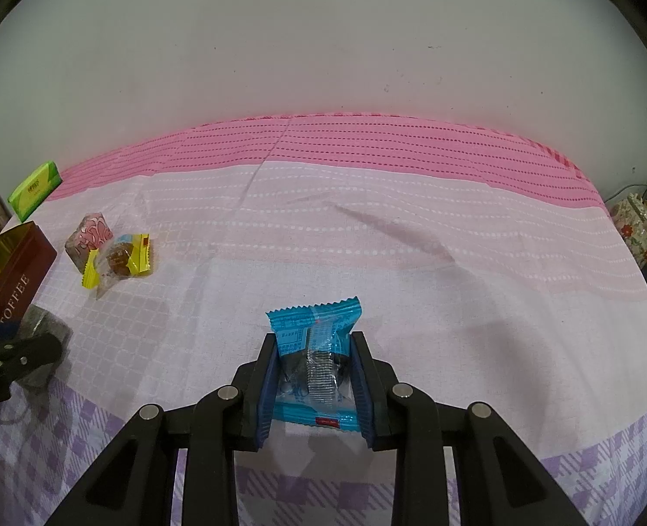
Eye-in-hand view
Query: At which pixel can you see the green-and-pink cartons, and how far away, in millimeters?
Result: I don't see the green-and-pink cartons anywhere in the frame.
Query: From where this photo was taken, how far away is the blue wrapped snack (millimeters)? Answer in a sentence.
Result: The blue wrapped snack sits 100 mm from the camera.
